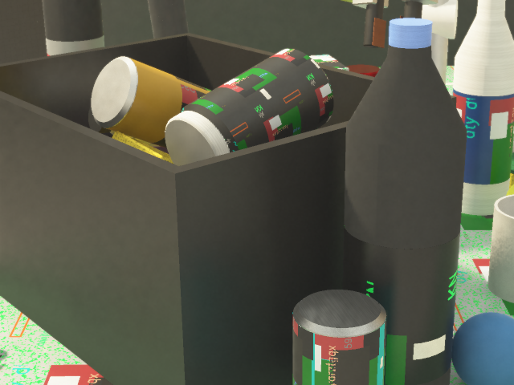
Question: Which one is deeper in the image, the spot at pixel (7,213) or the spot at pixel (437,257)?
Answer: the spot at pixel (7,213)

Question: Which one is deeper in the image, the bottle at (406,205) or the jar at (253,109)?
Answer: the jar

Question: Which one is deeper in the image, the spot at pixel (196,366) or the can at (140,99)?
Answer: the can at (140,99)

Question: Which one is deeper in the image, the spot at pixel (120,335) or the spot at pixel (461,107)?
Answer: the spot at pixel (461,107)

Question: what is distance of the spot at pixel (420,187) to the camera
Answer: 65.1 centimeters

